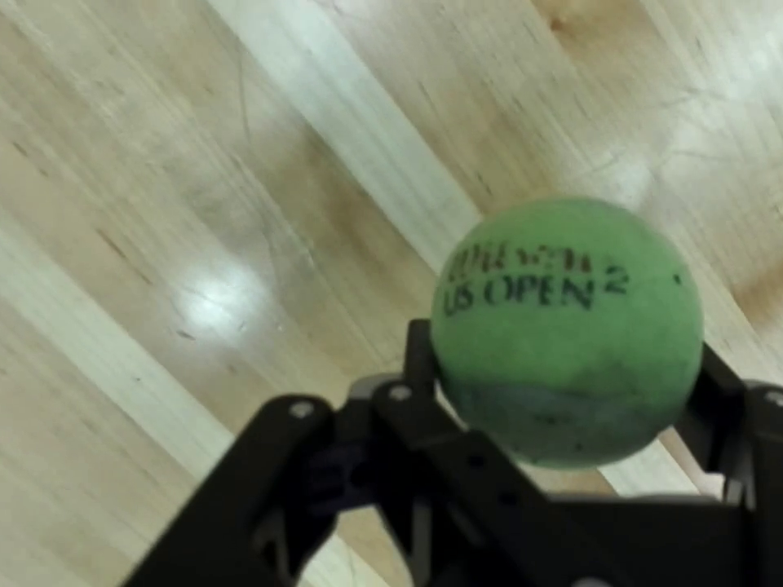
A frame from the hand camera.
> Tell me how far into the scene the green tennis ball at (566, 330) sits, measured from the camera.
119 mm.
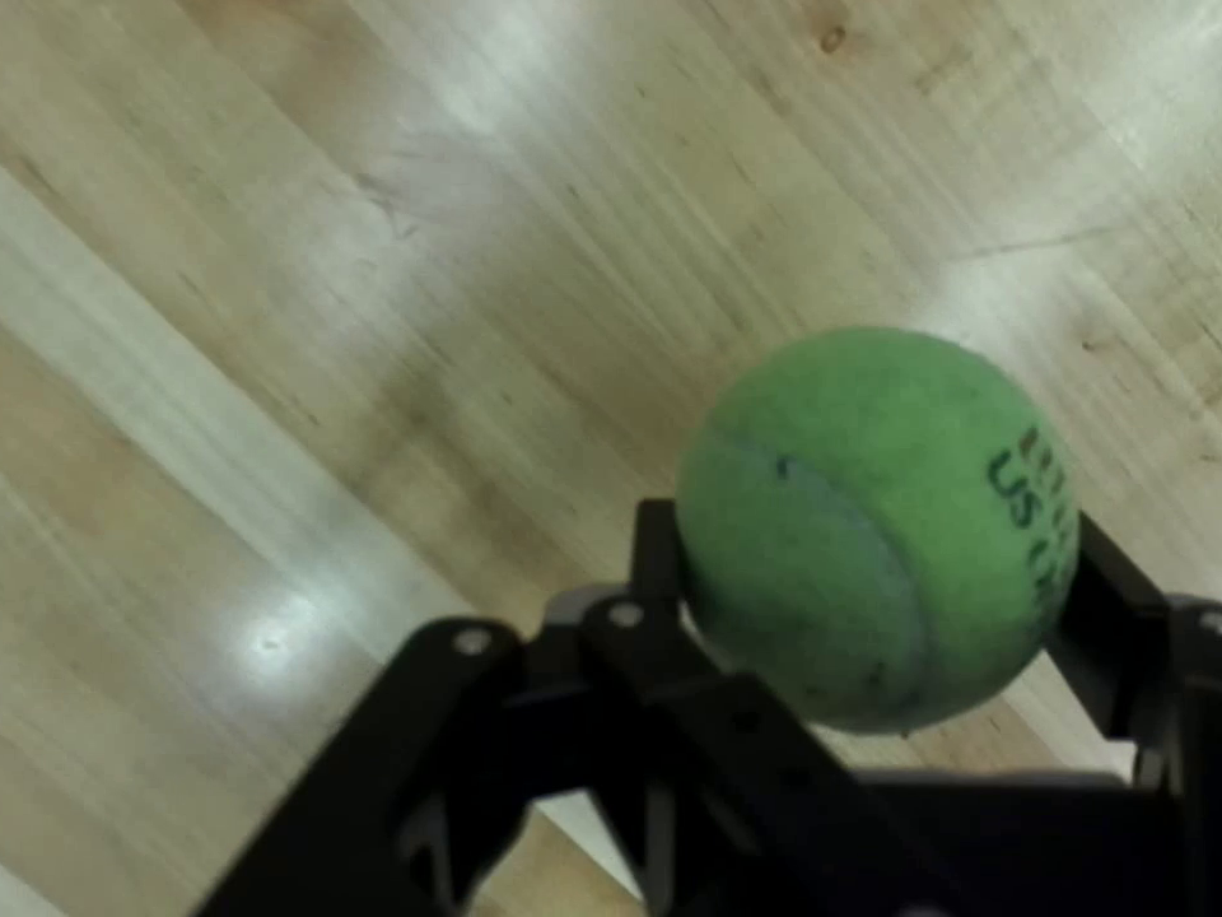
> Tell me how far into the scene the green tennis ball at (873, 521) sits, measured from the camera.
121 mm.
